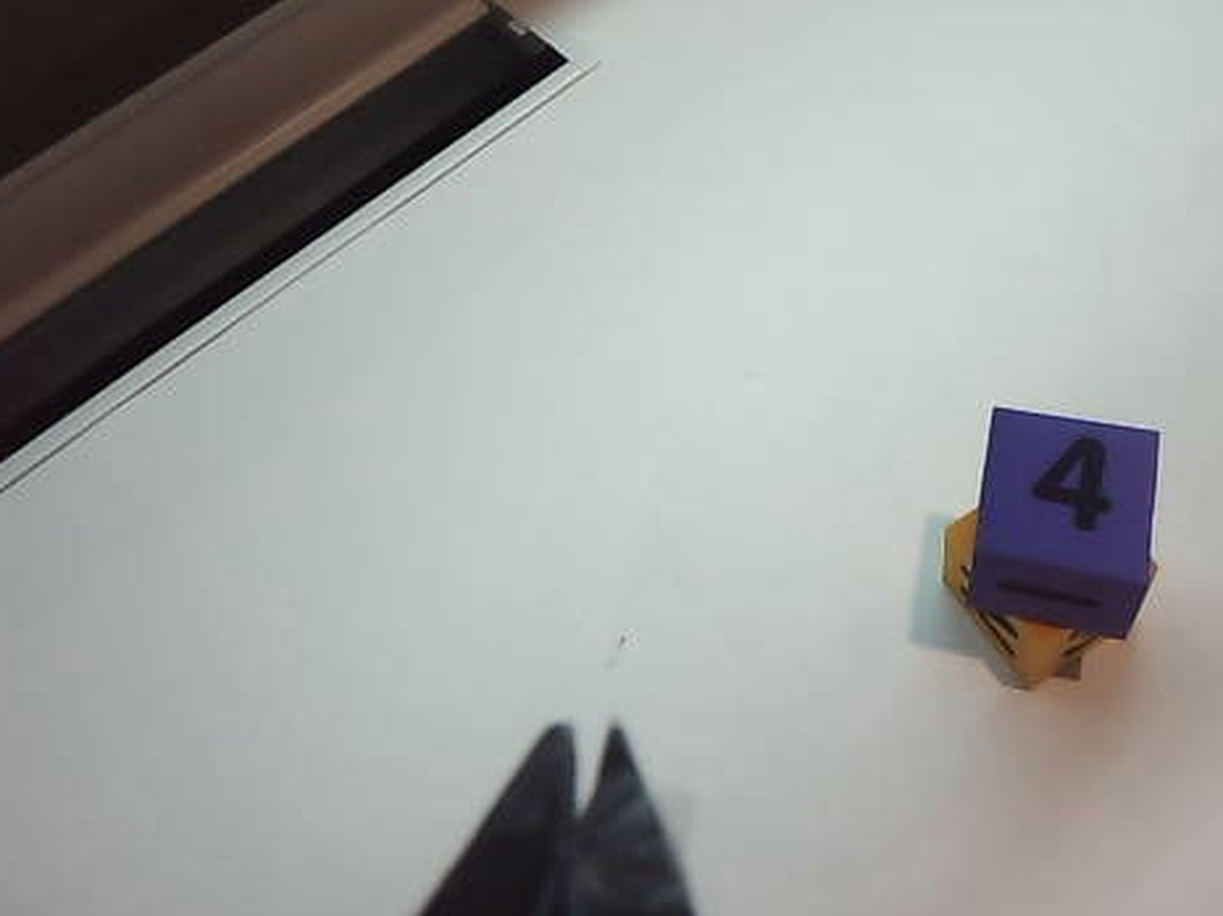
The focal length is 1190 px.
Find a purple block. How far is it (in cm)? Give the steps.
Location: (1069, 483)
Opposite edges: (1053, 622), (1082, 421)
Apparent size = √((1082 - 1053)² + (622 - 421)²) = 203 px
Real size ≈ 6.5 cm
Distance = focal length · real size / apparent size = 1190 · 6.5 / 203 = 38.1 cm
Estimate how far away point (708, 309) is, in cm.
54.4
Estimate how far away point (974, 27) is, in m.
0.62
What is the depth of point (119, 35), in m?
0.61
